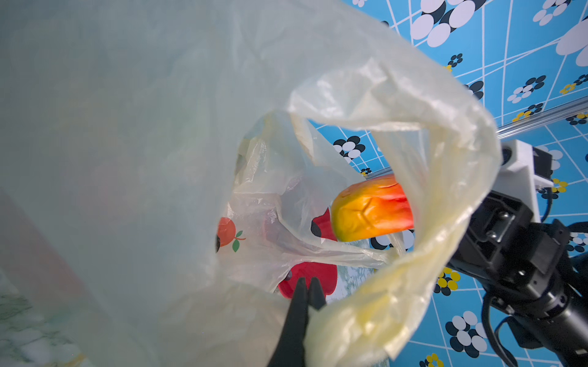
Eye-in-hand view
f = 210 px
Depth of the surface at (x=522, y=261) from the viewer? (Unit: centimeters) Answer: Close to 17.2 cm.
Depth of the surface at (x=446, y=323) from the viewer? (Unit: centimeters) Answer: Close to 67.4 cm.
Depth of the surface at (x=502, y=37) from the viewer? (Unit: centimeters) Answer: Close to 54.2 cm.
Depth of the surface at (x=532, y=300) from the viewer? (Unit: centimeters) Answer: Close to 17.9 cm.
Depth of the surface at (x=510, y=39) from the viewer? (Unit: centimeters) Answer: Close to 54.6 cm.
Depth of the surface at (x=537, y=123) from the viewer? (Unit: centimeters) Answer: Close to 73.2 cm.
